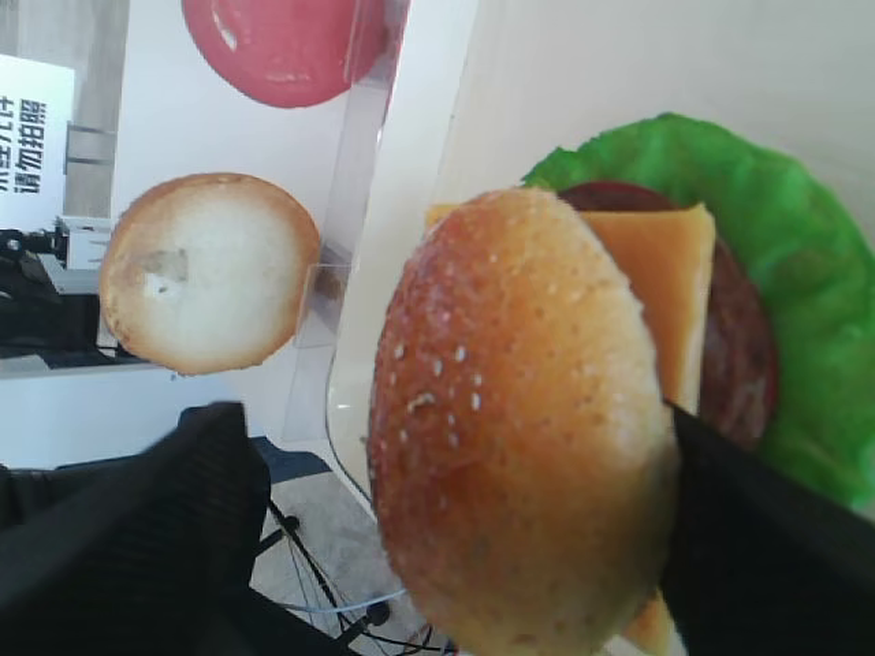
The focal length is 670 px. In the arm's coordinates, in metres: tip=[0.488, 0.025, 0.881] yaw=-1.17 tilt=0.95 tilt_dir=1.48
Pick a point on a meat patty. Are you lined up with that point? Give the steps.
Meat patty: at (740, 358)
Where the gripper would land if lowered straight down: (710, 404)
Error right in the image ≈ 0.029 m
Error up in the image ≈ 0.016 m
Image right, in the arm's axes = (cos(yaw), sin(yaw)) = (cos(-1.17), sin(-1.17)) = (0.390, -0.921)
Image up, in the arm's axes = (-sin(yaw), cos(yaw)) = (0.921, 0.390)
Move = error right × image right + error up × image up = 0.029 × (0.390, -0.921) + 0.016 × (0.921, 0.390) = (0.026, -0.020) m
Target = tip + move = (0.488, 0.025) + (0.026, -0.020) = (0.514, 0.005) m
Length of the move = √(0.026² + (-0.020)²) = 0.033 m
Lined up (within 0.02 m)? 0.033 ≥ 0.02, so no
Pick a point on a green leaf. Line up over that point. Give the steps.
Green leaf: at (788, 228)
Where the gripper would land if lowered straight down: (710, 404)
Error right in the image ≈ 0.032 m
Error up in the image ≈ 0.042 m
Image right, in the arm's axes = (cos(yaw), sin(yaw)) = (cos(-1.17), sin(-1.17)) = (0.390, -0.921)
Image up, in the arm's axes = (-sin(yaw), cos(yaw)) = (0.921, 0.390)
Move = error right × image right + error up × image up = 0.032 × (0.390, -0.921) + 0.042 × (0.921, 0.390) = (0.051, -0.013) m
Target = tip + move = (0.488, 0.025) + (0.051, -0.013) = (0.539, 0.012) m
Length of the move = √(0.051² + (-0.013)²) = 0.053 m
Lined up before moving (within 0.02 m)? 0.053 ≥ 0.02, so no
